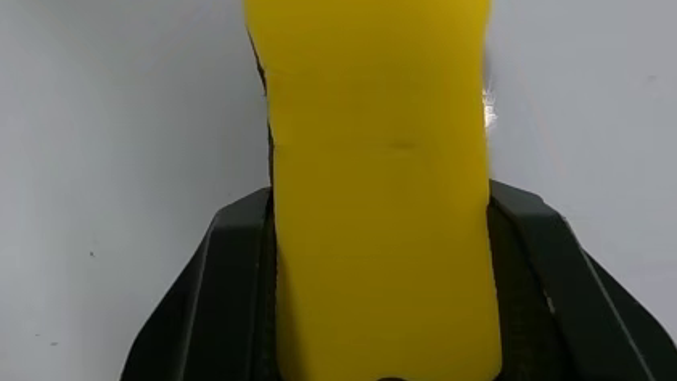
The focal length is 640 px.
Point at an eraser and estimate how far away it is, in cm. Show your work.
Location: (375, 169)
Endpoints: (273, 173), (488, 166)
Size in pixels = sqrt((488 - 273)^2 + (173 - 166)^2) = 215 px
Actual size: about 2.9 cm
Depth = focal length * actual size / size in pixels = 640 * 2.9 / 215 = 8.6 cm
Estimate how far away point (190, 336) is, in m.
0.065
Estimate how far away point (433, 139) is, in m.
0.086
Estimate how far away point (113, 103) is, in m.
0.119
